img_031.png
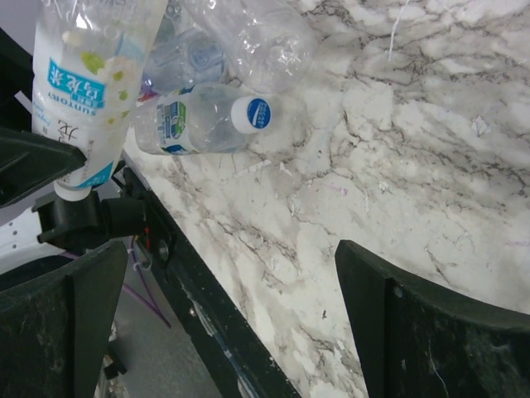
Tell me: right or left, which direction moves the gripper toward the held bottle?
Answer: left
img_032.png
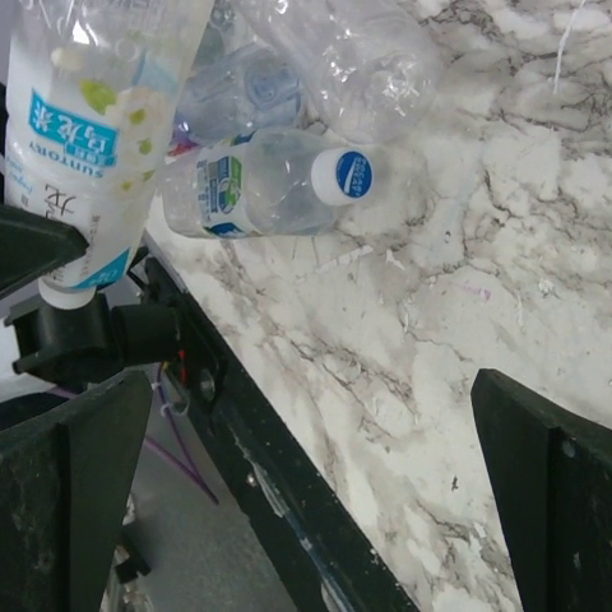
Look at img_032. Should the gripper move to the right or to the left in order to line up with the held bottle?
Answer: left
